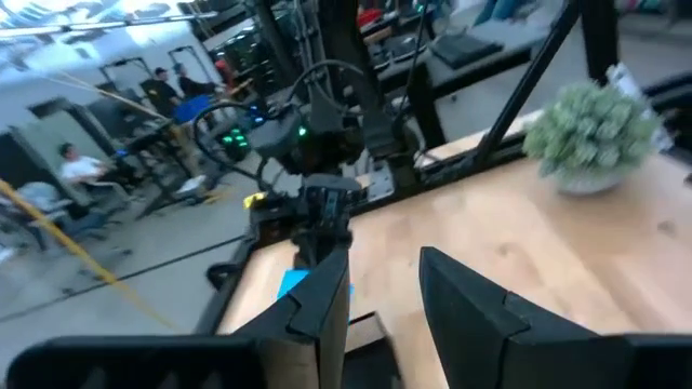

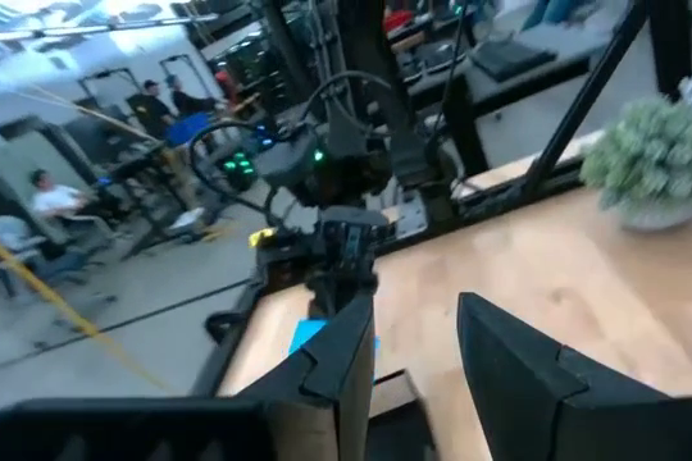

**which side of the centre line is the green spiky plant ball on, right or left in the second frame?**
Right.

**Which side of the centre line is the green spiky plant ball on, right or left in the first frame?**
Right.

